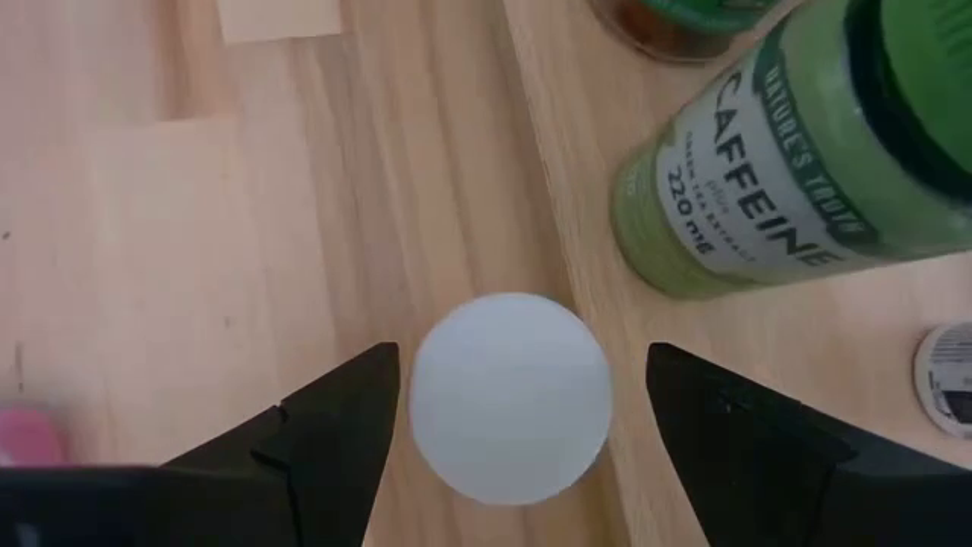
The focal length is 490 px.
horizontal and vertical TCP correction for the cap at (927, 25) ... right: 41 millimetres / up: 63 millimetres
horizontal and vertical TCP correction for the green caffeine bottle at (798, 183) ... right: 39 millimetres / up: 42 millimetres
